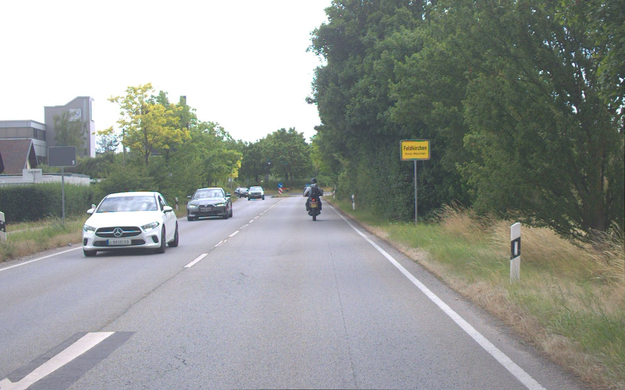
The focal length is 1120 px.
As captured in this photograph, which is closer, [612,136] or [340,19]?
[612,136]

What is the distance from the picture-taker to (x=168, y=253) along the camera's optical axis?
24.6 meters

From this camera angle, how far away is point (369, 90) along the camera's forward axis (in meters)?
40.5

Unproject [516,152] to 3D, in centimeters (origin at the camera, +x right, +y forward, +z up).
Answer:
(366, 1981, 67)

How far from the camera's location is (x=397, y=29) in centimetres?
4219

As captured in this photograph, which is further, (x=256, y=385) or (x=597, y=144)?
(x=597, y=144)

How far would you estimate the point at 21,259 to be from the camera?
24.0 meters

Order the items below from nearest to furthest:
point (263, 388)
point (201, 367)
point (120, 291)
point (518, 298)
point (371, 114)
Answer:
point (263, 388) < point (201, 367) < point (518, 298) < point (120, 291) < point (371, 114)

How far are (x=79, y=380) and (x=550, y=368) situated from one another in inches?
149

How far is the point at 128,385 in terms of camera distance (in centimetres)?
830

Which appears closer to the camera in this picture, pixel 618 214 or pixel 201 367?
pixel 201 367

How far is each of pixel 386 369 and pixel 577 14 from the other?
3977 mm

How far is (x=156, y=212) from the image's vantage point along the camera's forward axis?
2570 centimetres

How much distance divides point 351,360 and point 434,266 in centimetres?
1039

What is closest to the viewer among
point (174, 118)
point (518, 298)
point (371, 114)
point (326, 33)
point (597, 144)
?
point (518, 298)

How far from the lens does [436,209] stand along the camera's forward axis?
38.8 metres

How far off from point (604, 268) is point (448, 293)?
263 centimetres

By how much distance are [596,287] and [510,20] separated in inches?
227

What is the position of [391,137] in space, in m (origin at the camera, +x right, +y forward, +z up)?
(3.08, 42.49, 2.02)

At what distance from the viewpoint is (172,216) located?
2562 cm

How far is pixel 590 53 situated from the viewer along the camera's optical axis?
1773 cm

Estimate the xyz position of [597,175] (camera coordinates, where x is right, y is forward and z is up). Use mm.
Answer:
(5091, 19790, 264)

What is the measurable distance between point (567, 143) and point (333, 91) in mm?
26416
